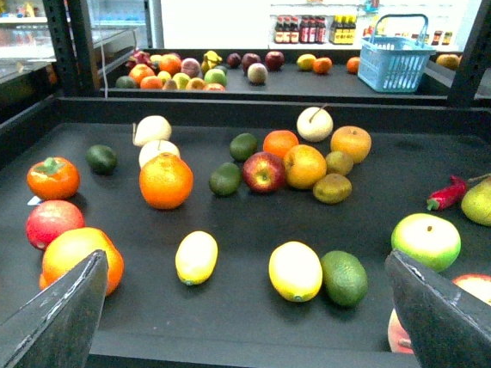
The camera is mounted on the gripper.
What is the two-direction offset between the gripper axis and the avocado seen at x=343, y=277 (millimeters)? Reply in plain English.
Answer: The alignment correction needed for the avocado seen at x=343, y=277 in the tool frame is 155 mm to the right and 251 mm down.
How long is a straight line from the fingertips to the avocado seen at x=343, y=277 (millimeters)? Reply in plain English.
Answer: I estimate 384 mm.
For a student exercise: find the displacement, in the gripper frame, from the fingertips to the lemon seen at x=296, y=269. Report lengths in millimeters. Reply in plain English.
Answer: Head 94 mm to the right, 242 mm down and 251 mm forward.
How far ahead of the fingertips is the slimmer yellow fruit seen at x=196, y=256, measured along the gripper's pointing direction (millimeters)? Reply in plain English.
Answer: Roughly 289 mm ahead of the tips.
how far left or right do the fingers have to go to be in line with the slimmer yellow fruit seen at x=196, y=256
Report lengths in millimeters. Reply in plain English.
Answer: 36 mm to the left or so.
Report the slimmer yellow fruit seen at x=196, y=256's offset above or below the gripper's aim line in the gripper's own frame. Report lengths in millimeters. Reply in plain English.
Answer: The gripper's vertical error to the slimmer yellow fruit seen at x=196, y=256, expressed in its own frame, is 255 mm down.
